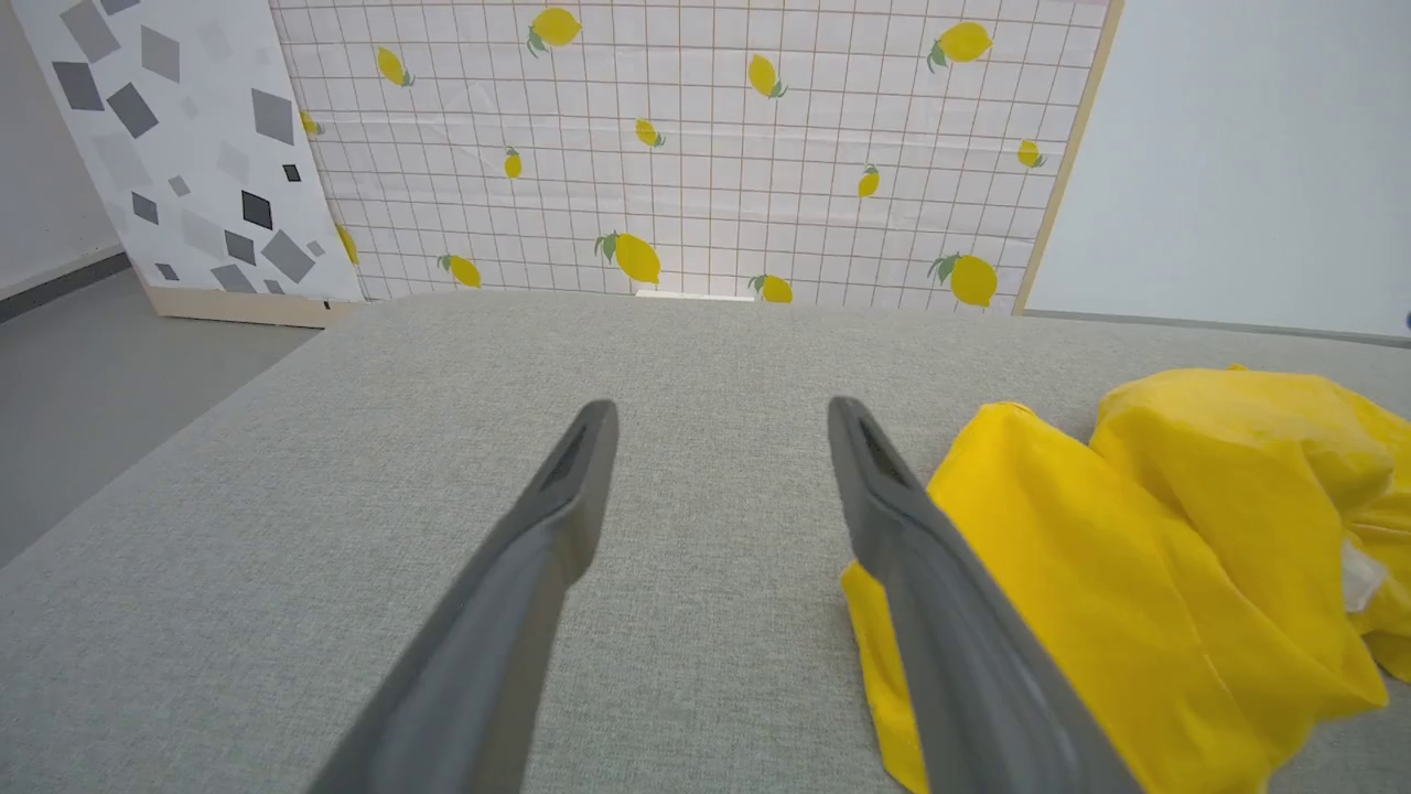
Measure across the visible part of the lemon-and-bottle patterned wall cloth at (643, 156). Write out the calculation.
Real span ≈ 124.7 cm
Opposite edges: (315, 156), (1066, 156)
Span in pixels = 1066 - 315 = 751 px
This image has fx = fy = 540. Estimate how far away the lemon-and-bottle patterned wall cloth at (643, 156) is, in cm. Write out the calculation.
Distance from the camera = focal length * real span / span in pixels = 540 * 124.7 / 751 = 89.7 cm
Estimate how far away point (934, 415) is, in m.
0.308
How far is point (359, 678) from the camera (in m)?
0.187
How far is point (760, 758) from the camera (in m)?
0.168
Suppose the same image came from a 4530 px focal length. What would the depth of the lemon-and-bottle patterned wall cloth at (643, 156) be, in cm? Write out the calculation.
Distance from the camera = focal length * real span / span in pixels = 4530 * 124.7 / 751 = 752.2 cm
